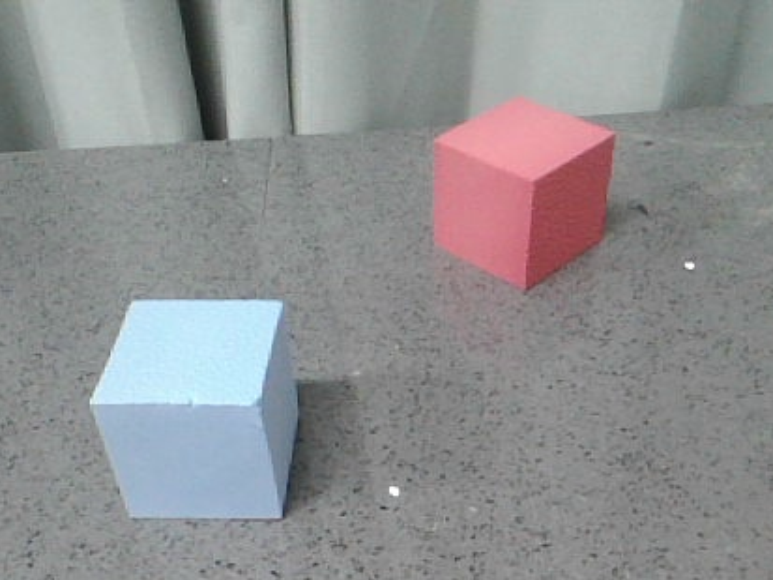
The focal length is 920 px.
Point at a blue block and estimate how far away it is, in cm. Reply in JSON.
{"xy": [193, 401], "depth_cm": 31.4}
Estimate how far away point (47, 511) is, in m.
0.363
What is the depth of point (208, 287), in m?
0.465
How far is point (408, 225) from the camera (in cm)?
49.5
